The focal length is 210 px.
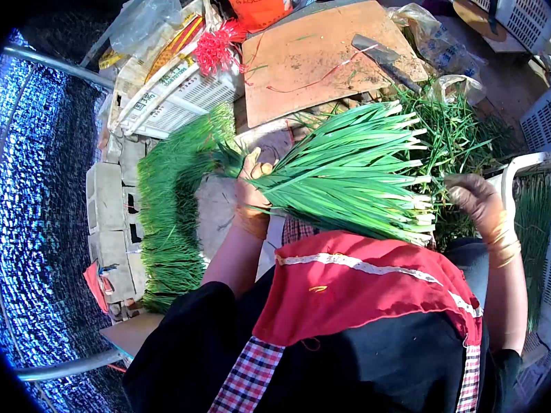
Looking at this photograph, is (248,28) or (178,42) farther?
(178,42)

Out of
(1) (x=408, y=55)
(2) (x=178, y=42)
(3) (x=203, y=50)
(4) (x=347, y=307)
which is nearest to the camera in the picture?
(4) (x=347, y=307)

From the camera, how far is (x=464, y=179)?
0.215 m

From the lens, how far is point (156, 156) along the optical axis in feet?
3.538

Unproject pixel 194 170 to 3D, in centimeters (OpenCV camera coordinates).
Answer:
(-39.2, -17.1, 95.6)

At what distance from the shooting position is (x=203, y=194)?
995 millimetres

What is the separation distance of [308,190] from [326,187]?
1.11 inches

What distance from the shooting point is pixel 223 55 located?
0.536 metres

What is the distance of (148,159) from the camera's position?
1111 mm

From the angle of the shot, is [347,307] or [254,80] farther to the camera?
[254,80]

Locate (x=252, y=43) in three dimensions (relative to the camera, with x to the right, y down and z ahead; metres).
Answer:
(-0.100, -0.614, 0.622)

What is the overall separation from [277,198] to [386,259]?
21.1 cm

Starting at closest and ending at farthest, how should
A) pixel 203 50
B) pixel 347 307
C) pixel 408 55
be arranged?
1. pixel 347 307
2. pixel 408 55
3. pixel 203 50

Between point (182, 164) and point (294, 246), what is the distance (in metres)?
0.925

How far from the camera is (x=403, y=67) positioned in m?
0.399

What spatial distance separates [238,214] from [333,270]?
0.768 feet

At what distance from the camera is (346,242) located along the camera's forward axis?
0.201 meters

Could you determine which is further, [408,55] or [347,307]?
[408,55]

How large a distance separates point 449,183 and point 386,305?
25.2cm

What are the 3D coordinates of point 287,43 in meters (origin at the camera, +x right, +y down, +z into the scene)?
(0.031, -0.545, 0.555)

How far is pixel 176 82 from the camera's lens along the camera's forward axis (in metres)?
0.654

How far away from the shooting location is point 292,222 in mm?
385

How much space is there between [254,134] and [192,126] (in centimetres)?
33.7
